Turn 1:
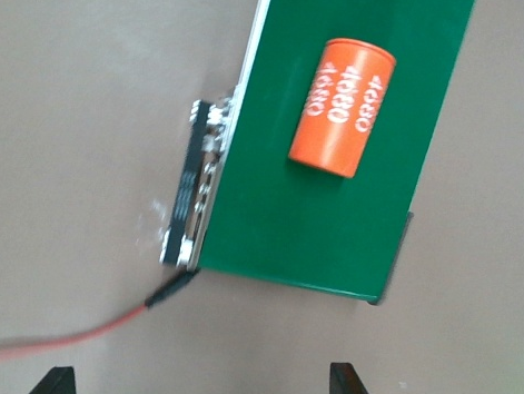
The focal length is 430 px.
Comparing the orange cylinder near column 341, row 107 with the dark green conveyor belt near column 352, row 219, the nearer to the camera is the orange cylinder.
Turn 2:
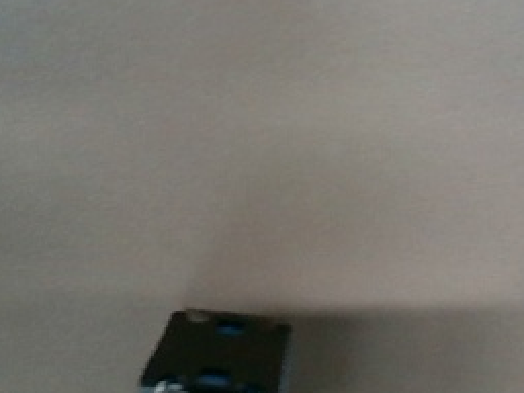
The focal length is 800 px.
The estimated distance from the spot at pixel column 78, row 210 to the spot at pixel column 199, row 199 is 2.9 cm.
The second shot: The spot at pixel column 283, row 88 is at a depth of 17.7 cm.
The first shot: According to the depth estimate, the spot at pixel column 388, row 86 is 32.0 cm from the camera.
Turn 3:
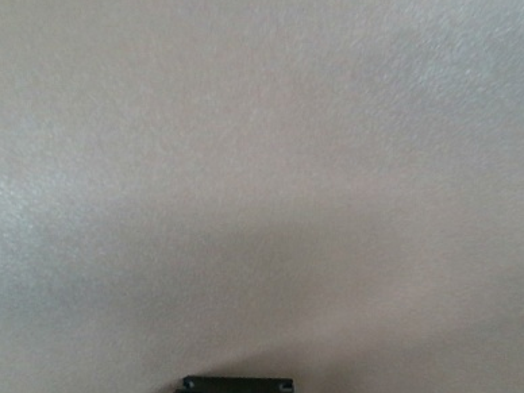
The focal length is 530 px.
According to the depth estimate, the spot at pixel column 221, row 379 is 14.0 cm from the camera.
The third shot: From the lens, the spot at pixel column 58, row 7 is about 13.8 cm away.
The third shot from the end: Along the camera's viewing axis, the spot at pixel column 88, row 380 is 37.3 cm out.
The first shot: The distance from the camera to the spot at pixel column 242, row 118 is 30.2 cm.
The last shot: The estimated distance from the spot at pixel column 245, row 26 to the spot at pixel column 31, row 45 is 5.5 cm.
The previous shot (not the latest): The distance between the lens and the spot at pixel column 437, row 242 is 18.5 cm.
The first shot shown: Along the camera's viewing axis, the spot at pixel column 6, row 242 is 34.0 cm out.
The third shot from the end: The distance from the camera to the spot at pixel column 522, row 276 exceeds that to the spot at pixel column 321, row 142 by 17.0 cm.
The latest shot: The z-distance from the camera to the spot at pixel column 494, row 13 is 13.0 cm.
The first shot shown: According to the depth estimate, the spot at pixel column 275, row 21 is 29.6 cm from the camera.
